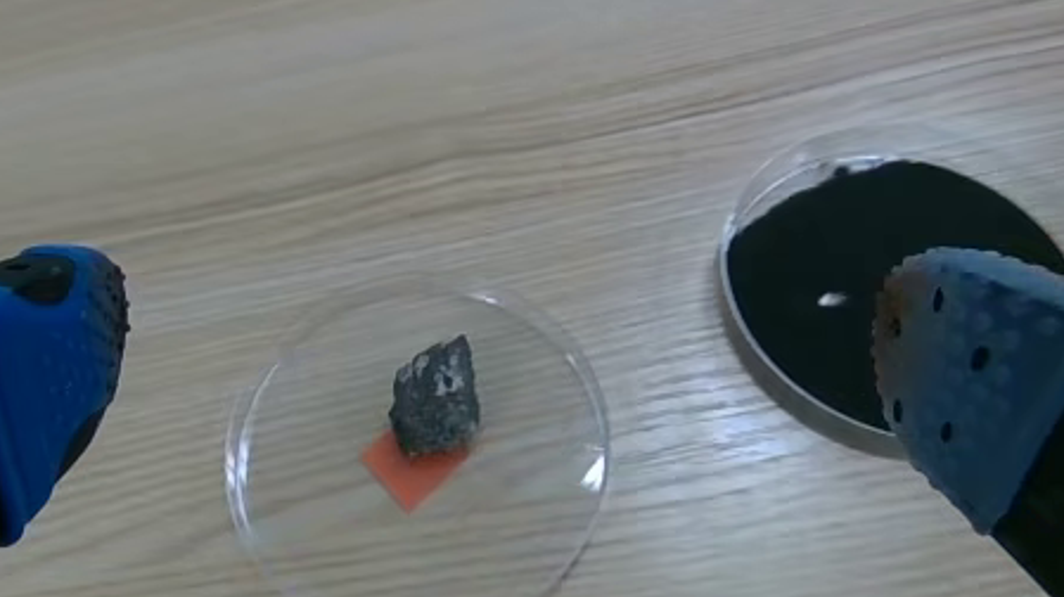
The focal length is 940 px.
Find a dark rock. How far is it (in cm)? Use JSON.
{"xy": [434, 415], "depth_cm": 21.0}
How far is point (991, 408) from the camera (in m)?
0.088
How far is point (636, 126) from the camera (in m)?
0.268
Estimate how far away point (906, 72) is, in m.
0.265
